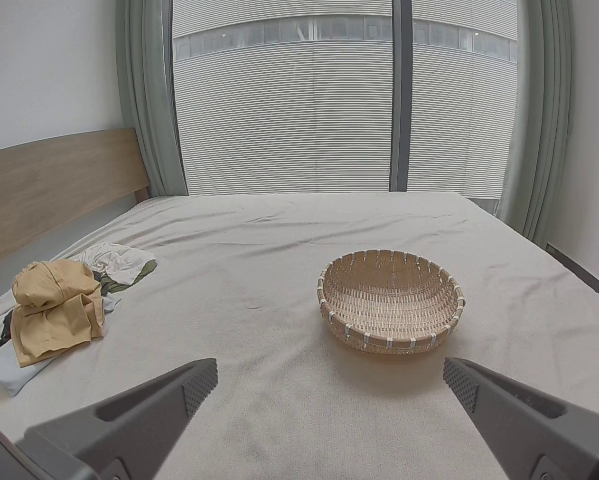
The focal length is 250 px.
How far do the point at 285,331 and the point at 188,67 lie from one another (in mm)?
1653

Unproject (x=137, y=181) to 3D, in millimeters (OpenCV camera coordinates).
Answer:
(-1034, -364, 1415)

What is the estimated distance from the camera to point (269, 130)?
4.604ft

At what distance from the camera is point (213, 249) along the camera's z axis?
2.591 feet

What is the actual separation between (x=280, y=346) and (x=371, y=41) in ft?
5.12

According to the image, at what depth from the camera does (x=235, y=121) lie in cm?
140.0

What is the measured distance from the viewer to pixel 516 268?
53.4cm

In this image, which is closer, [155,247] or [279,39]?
[155,247]

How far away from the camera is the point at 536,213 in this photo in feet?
3.60

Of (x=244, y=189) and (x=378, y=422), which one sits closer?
(x=378, y=422)

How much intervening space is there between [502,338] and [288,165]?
4.489 ft

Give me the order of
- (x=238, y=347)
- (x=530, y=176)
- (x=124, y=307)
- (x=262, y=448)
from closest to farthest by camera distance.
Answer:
(x=262, y=448)
(x=238, y=347)
(x=124, y=307)
(x=530, y=176)

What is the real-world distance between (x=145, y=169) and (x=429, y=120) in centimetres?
177.7

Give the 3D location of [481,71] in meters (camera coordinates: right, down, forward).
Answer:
(1.001, -0.966, 0.987)

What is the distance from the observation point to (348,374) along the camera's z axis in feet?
1.14

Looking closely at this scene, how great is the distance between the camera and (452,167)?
4.101 feet

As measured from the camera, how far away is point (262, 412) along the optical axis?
30.8cm

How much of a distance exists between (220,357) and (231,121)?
138.3 centimetres

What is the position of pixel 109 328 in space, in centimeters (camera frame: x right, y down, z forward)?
(-44.1, 19.9, 47.7)

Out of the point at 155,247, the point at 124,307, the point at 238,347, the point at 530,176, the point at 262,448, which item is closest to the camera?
the point at 262,448

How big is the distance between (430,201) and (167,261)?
1170 millimetres

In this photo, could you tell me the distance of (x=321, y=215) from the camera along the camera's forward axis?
1.01m
